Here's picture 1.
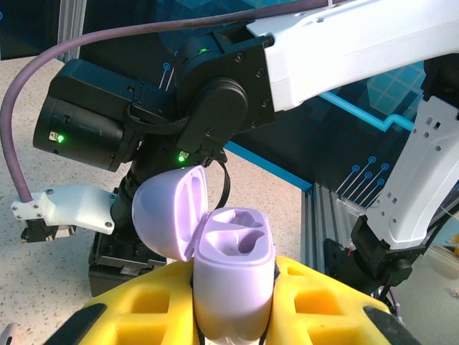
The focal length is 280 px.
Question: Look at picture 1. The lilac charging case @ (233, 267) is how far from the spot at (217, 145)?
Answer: 14.4 cm

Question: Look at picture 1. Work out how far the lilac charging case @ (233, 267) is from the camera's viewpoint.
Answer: 6.0 cm

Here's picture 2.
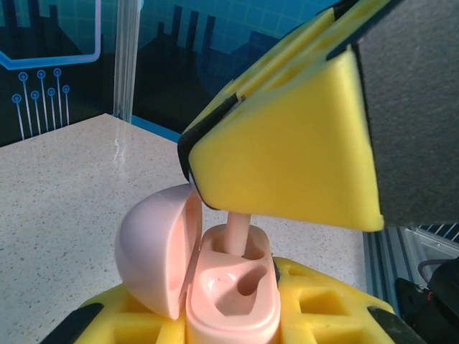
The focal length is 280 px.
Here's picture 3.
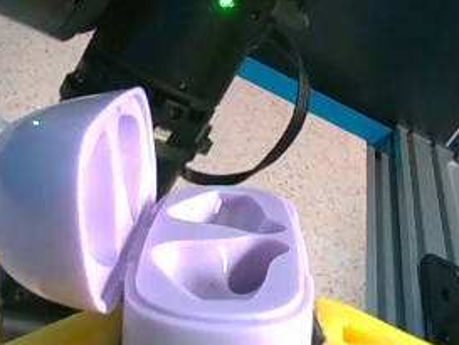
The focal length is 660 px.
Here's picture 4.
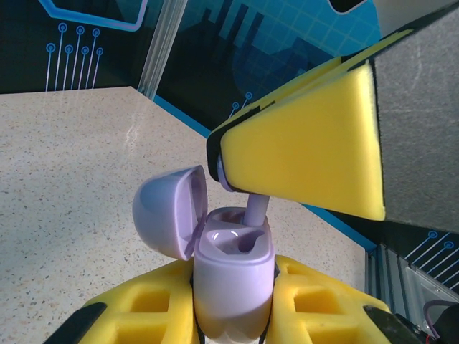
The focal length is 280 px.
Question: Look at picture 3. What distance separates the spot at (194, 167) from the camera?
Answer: 53.6 cm

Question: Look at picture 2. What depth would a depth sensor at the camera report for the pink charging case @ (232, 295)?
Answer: 6.6 cm

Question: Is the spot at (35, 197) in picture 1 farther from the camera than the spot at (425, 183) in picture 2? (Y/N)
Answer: Y

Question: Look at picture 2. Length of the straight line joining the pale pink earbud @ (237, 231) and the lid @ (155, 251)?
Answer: 3.1 cm

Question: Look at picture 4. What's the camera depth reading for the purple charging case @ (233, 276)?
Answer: 6.2 cm

